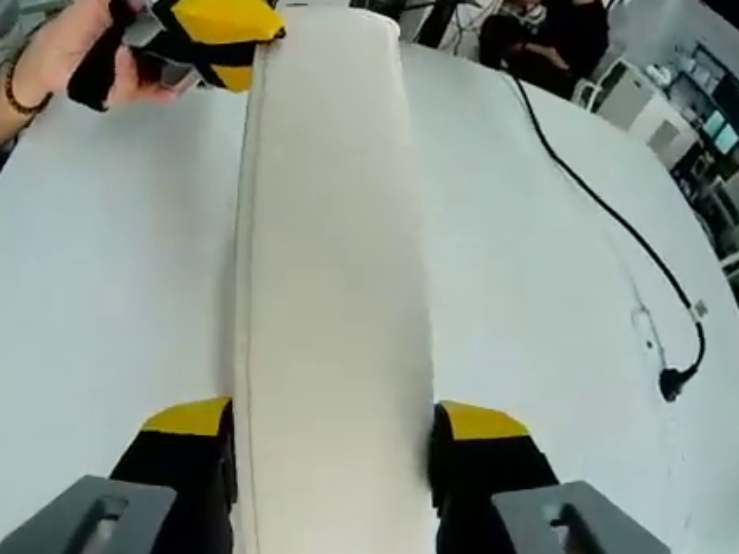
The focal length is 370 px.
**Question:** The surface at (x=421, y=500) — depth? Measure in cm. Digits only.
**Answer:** 9.3

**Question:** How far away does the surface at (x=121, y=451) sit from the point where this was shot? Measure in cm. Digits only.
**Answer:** 13.0

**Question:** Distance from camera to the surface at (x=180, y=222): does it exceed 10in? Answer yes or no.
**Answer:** No.

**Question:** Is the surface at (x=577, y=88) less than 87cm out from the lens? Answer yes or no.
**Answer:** No.

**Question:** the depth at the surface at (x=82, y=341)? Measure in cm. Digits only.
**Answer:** 14.6

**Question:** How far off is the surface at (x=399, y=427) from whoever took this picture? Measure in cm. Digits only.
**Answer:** 9.8

